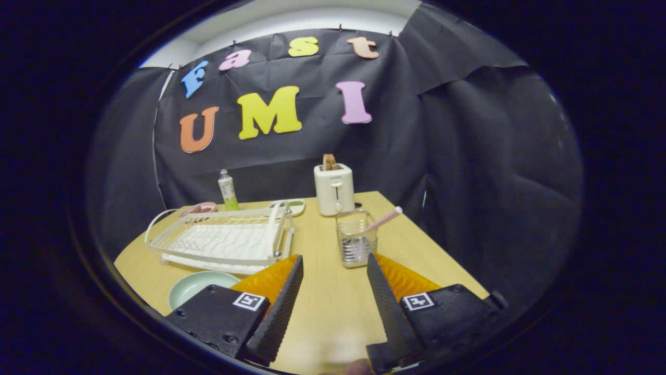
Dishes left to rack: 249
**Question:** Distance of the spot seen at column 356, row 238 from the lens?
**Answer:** ~29.3 cm.

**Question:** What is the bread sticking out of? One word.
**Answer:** toaster

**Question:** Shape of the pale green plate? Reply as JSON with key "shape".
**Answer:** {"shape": "round"}

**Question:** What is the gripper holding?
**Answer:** nothing

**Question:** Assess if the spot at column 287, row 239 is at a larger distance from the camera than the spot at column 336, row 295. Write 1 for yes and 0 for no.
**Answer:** 1

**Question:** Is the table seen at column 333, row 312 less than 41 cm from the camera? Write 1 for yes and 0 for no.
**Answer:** 1

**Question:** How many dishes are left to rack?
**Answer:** There are 249 dishes left to rack.

